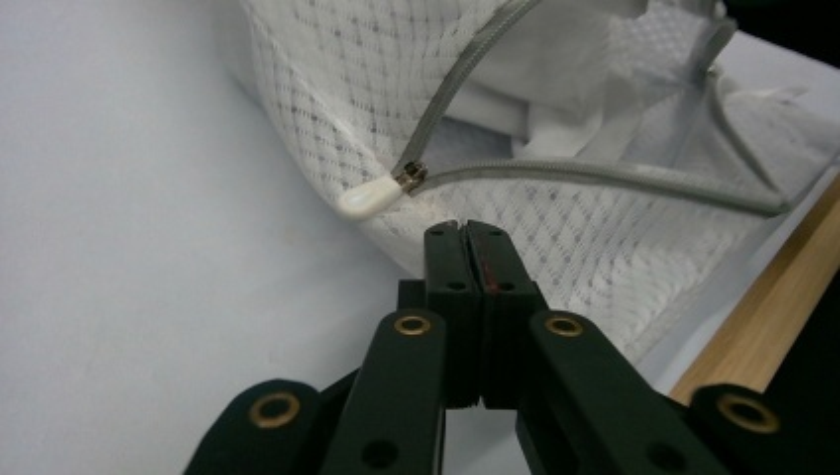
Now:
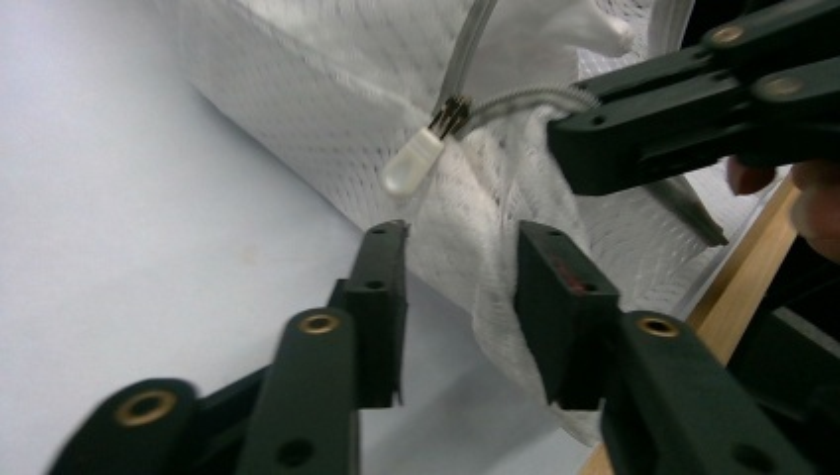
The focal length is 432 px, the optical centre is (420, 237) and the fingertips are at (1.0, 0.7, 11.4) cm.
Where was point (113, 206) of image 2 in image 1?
[163, 194]
